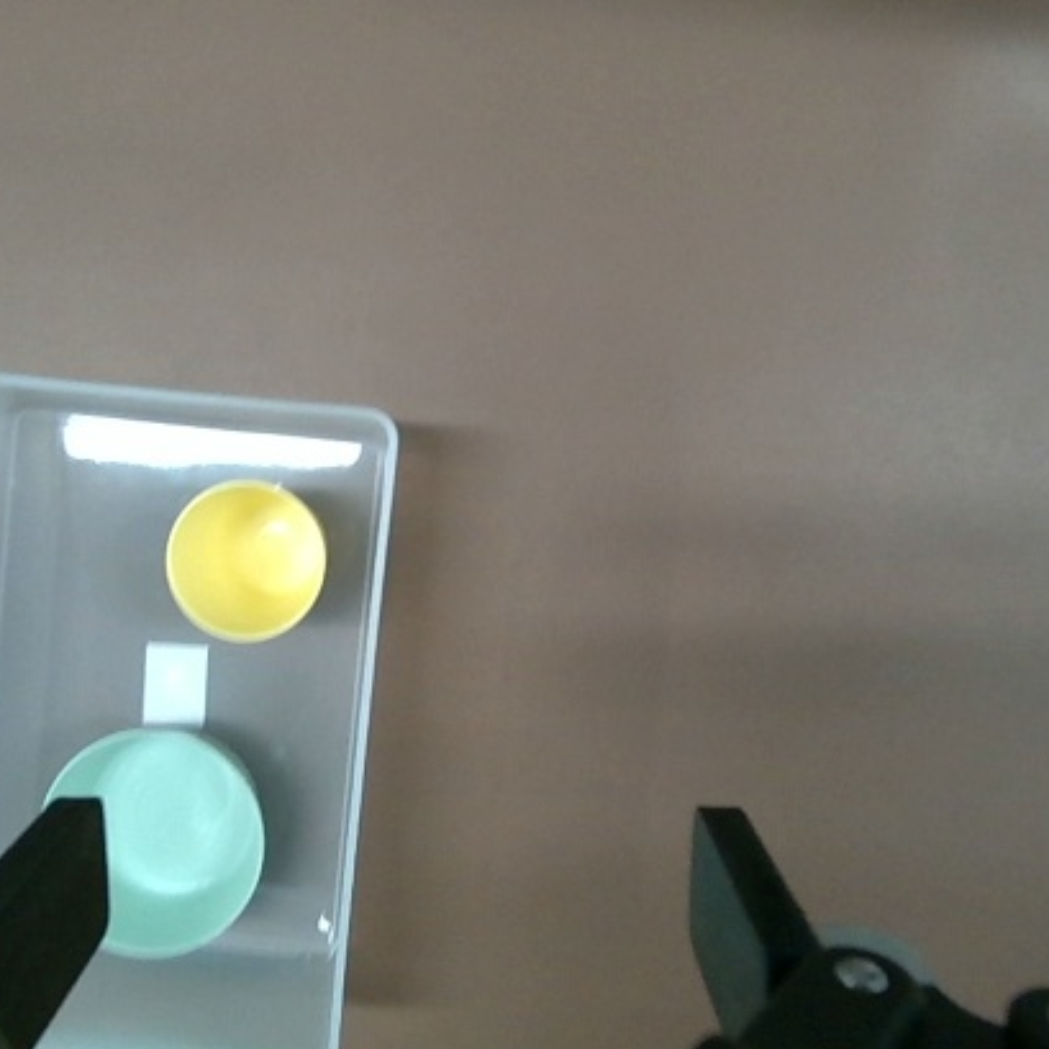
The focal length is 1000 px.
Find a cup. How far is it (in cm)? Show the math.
Location: (180, 801)
Edge pixels: (126, 731), (207, 942)
Size in the image = √((207 − 126)² + (942 − 731)²) = 226 px
True size ≈ 12.2 cm
Depth = focal length × true size ÷ size in the image = 1000 × 12.2 ÷ 226 = 54.0 cm
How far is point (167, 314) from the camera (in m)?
0.562
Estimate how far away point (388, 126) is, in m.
0.560
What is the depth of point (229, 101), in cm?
56.0
